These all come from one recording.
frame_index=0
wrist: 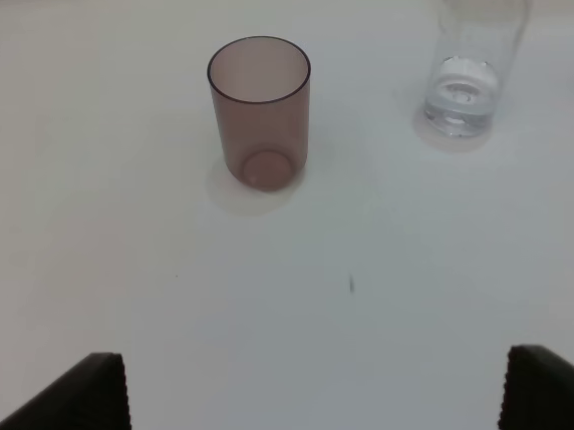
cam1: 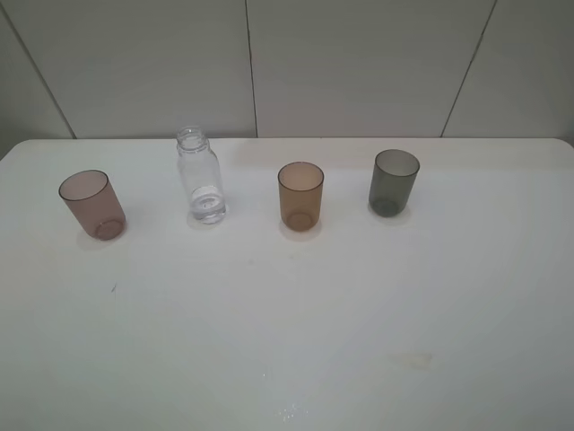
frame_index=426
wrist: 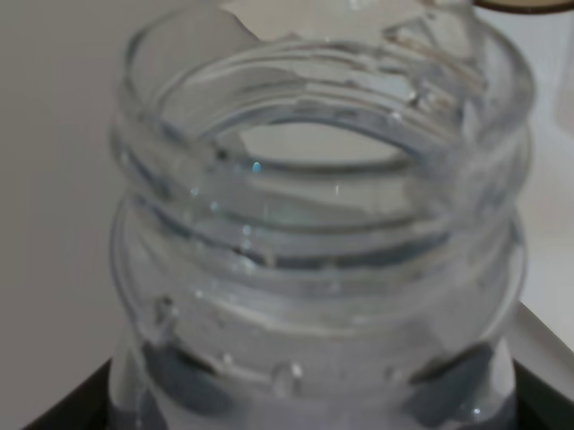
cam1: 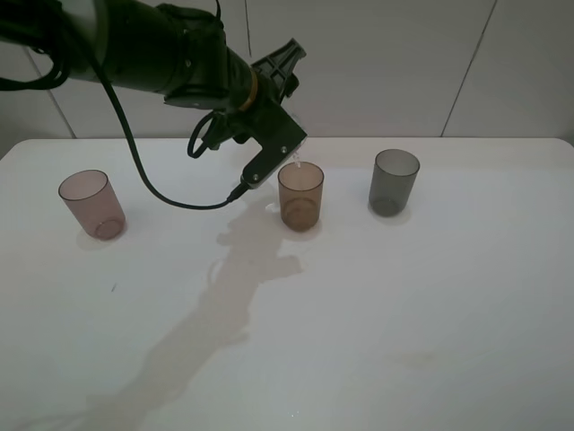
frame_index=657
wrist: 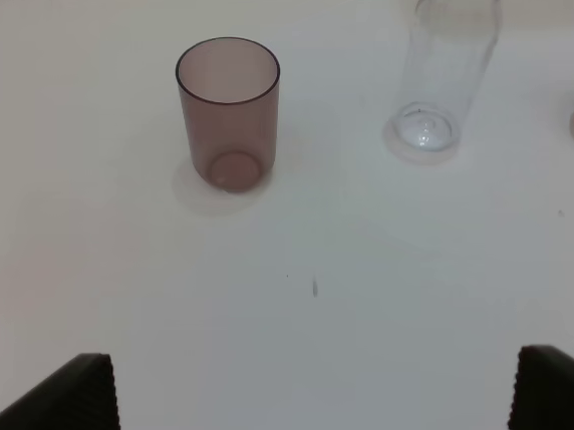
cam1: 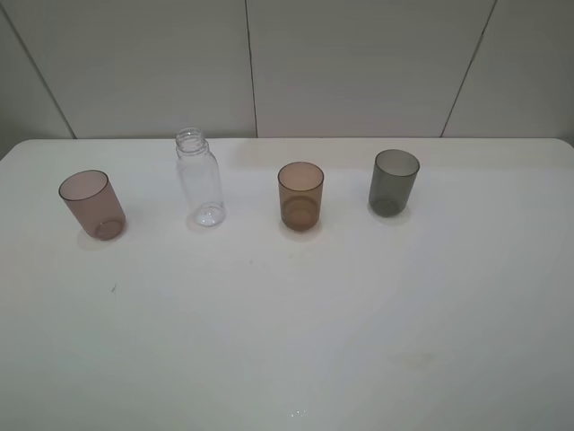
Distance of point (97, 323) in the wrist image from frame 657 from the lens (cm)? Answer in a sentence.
Point (97, 323) in the wrist image from frame 657 sits 39.6 cm from the camera.
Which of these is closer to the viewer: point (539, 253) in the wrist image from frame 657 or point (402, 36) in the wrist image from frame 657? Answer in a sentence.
Comparing point (539, 253) in the wrist image from frame 657 and point (402, 36) in the wrist image from frame 657, the smaller distance from the camera belongs to point (539, 253) in the wrist image from frame 657.
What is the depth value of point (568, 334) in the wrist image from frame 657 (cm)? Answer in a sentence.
The camera is separated from point (568, 334) in the wrist image from frame 657 by 40.9 cm.
